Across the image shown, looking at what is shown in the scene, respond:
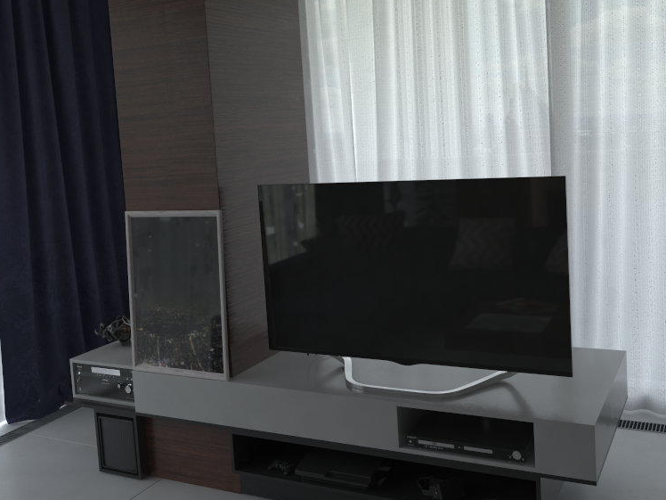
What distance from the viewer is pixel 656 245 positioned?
12.8 feet

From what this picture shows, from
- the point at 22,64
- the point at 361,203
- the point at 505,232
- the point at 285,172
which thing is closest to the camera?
the point at 505,232

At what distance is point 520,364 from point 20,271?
2815mm

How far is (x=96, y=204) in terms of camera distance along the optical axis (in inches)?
192

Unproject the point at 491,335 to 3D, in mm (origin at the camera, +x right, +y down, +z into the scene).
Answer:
(576, 308, 2920)

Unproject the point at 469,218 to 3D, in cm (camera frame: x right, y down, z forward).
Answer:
(49, -11, 288)

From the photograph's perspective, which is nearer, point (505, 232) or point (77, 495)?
point (505, 232)

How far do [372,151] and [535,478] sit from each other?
2.27 m

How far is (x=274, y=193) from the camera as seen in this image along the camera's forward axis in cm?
323

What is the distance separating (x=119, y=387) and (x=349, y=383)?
1137 millimetres

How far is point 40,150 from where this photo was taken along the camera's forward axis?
4.43 meters

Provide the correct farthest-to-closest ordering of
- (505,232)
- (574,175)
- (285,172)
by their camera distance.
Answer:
(574,175) → (285,172) → (505,232)

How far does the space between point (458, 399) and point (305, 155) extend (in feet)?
4.87

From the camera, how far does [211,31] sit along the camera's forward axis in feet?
10.2

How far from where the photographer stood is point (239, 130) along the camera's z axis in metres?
3.30

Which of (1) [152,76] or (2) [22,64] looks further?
(2) [22,64]

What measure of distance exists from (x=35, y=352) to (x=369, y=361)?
210 centimetres

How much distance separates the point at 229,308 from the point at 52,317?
70.1 inches

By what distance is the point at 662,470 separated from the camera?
341 cm

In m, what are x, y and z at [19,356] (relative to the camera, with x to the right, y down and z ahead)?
(-1.75, 0.59, 4.35)

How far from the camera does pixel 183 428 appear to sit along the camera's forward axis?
3447 mm

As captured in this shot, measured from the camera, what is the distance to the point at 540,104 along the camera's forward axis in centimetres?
403

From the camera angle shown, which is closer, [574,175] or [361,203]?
[361,203]
